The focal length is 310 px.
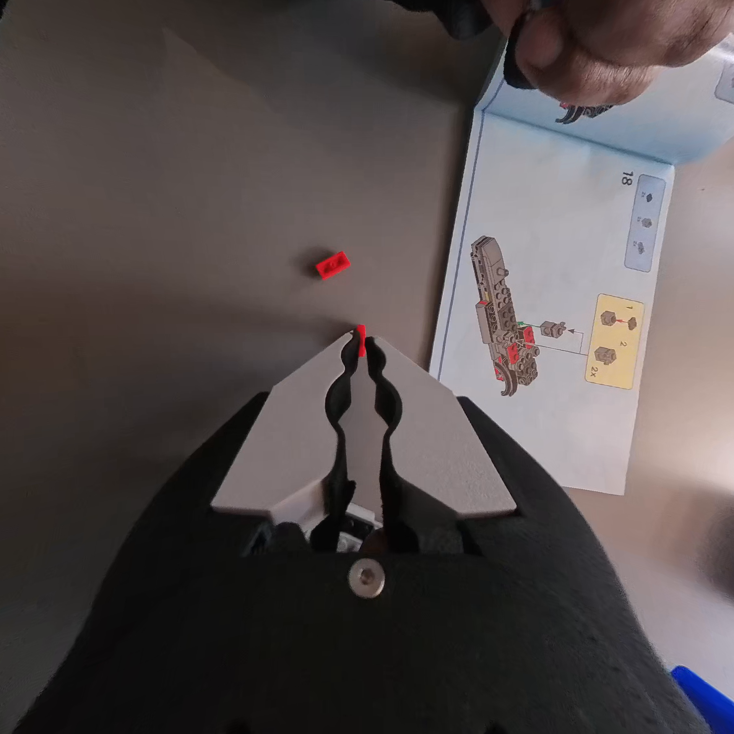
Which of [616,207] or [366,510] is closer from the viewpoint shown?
[366,510]

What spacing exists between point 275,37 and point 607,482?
0.30 m

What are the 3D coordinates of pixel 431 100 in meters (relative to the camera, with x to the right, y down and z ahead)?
(0.035, -0.145, 0.168)

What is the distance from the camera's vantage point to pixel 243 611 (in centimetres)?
4.6

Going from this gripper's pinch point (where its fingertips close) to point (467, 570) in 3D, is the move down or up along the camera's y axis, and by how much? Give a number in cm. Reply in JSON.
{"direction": "down", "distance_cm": 4.9}

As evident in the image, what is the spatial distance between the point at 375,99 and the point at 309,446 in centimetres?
18.6

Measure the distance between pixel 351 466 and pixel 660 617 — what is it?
20.3cm

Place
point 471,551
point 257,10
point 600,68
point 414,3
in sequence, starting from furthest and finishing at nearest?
1. point 257,10
2. point 414,3
3. point 600,68
4. point 471,551

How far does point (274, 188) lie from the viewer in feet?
0.52

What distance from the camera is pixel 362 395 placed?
6.37 inches

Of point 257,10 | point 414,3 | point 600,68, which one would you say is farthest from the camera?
point 257,10

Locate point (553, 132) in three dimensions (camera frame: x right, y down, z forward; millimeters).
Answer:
(106, -133, 174)

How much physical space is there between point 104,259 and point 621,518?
0.31 metres

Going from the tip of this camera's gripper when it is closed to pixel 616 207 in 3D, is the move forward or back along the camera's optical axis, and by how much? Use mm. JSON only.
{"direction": "forward", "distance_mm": 26}

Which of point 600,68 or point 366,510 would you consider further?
point 366,510

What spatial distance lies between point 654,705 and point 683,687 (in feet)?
0.59

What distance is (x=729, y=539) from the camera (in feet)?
0.61

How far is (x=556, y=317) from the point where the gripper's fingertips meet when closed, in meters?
0.11

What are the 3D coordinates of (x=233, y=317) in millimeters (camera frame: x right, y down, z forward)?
(-67, -25, 155)

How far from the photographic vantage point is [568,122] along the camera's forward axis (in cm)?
16.4

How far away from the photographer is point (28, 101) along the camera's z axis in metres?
0.14

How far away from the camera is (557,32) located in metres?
0.10

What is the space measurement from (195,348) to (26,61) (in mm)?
154

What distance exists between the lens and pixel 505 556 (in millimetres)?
58

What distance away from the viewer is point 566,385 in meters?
0.17

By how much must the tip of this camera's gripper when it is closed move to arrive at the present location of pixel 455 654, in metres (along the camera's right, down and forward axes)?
(0.014, 0.055, -0.110)

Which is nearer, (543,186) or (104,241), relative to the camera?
(104,241)
